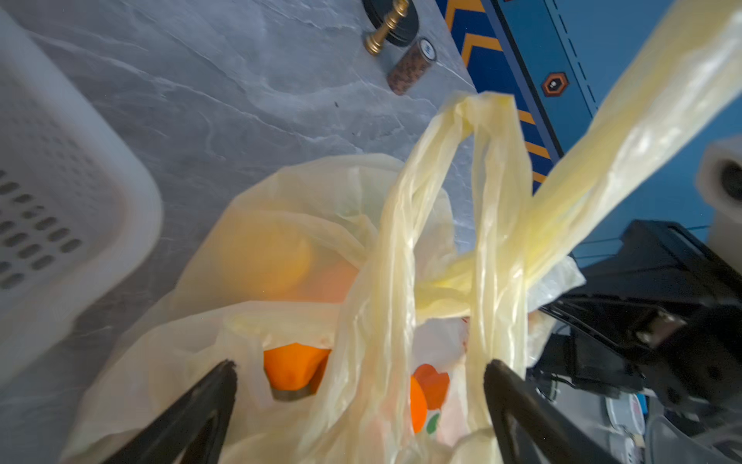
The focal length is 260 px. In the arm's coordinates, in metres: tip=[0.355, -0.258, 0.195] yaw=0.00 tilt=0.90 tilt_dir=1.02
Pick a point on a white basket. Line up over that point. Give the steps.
White basket: at (89, 232)
Where the gripper would land: (256, 331)
Gap right in the picture ≈ -0.124 m
Gap up in the picture ≈ 0.072 m
Picture right, in the arm's axes = (cos(yaw), sin(yaw)) = (cos(0.00), sin(0.00)) = (1.000, 0.000)
Picture up, in the arm's axes = (-sin(yaw), cos(yaw)) = (0.000, 1.000)
Move = gap right · picture right + gap up · picture up = -0.124 · (1.000, 0.000) + 0.072 · (0.000, 1.000) = (-0.124, 0.072) m
New position = tip + move = (0.355, -0.258) + (-0.124, 0.072) = (0.231, -0.186) m
Distance to move = √((-0.124)² + 0.072²) = 0.143 m
Already lined up (within 0.02 m)? 0.143 ≥ 0.02, so no
